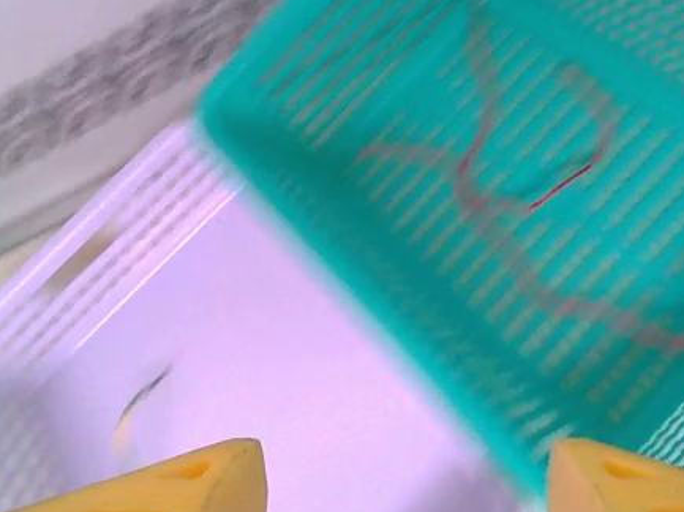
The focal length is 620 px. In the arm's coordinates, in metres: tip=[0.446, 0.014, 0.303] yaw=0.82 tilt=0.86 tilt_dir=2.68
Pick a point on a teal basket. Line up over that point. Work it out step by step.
Teal basket: at (356, 38)
Spot straight below the gripper: (562, 467)
Offset right in the image ≈ -0.109 m
Offset up in the image ≈ 0.277 m
Image right, in the arm's axes = (cos(yaw), sin(yaw)) = (cos(0.82), sin(0.82)) = (0.682, 0.731)
Image up, in the arm's axes = (-sin(yaw), cos(yaw)) = (-0.731, 0.682)
Move = offset right × image right + offset up × image up = -0.109 × (0.682, 0.731) + 0.277 × (-0.731, 0.682) = (-0.277, 0.109) m
Target = tip + move = (0.446, 0.014) + (-0.277, 0.109) = (0.169, 0.123) m
Distance to move = √((-0.277)² + 0.109²) = 0.298 m
Lined up before the move (within 0.02 m)? 0.298 ≥ 0.02, so no
